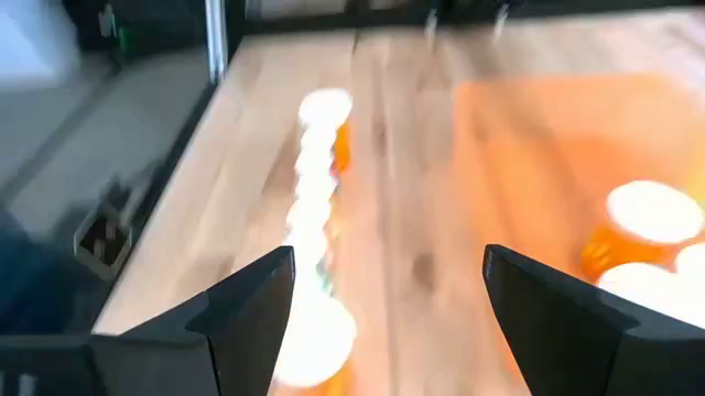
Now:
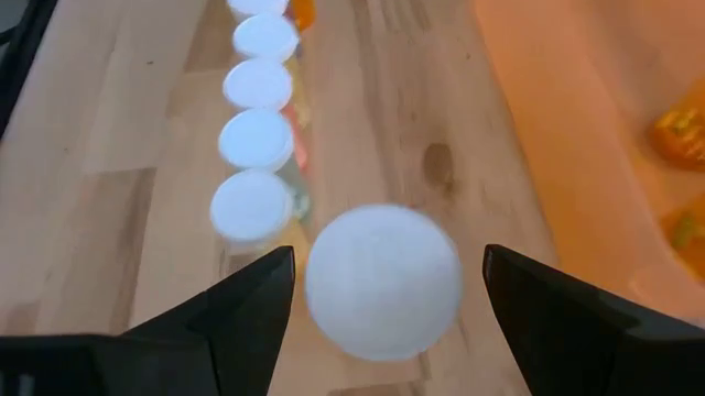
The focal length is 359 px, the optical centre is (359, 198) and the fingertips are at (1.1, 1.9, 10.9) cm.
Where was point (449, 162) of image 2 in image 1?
[432, 269]
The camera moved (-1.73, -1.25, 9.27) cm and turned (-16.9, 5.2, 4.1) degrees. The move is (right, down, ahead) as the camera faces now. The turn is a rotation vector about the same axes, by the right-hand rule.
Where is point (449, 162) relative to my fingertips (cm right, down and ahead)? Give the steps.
Match in image 1: (432, 269)
Lens distortion: small
Without the rotation = (432, 269) rotated by (16.9, -5.2, -4.1) degrees = (399, 158)
Disparity in x = 399 - 449 = -50 px
Pixels from centre = 399 - 359 = 40 px
Depth = (focal length × move right - pixels from centre × move ahead) / disparity = (359 × (-1.73) - 40 × 9.27) / (-50) = (-621.07 - 370.8) / (-50) = -991.87 / (-50) = 19.8 cm
Right of the camera = (x - centre x) × depth / focal length = (449 - 359) × 19.8 / 359 = 5.0 cm
Down from the camera = (y - centre y) × depth / focal length = (162 - 198) × 19.8 / 359 = -2.0 cm
Offset = (right, down, depth) - fingertips = (5.0, -2.0, 19.8) - (1.1, 1.9, 10.9) = (3.9, -3.9, 8.9) cm
Is that point where the fingertips would close? no
